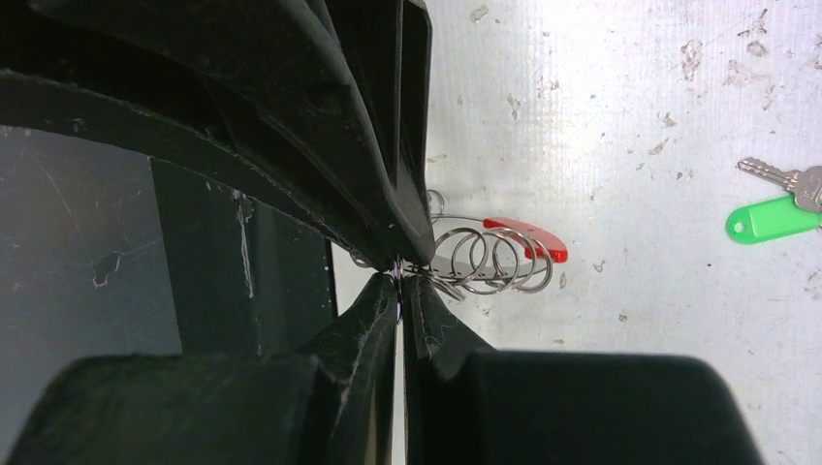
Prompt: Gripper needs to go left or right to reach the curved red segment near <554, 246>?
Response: Right, no doubt.

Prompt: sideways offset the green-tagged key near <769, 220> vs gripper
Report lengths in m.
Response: Roughly 0.212 metres right for the green-tagged key near <769, 220>.

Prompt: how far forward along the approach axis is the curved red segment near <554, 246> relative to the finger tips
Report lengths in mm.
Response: Roughly 82 millimetres ahead of the tips.

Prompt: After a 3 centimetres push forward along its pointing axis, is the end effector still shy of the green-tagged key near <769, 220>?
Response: Yes.

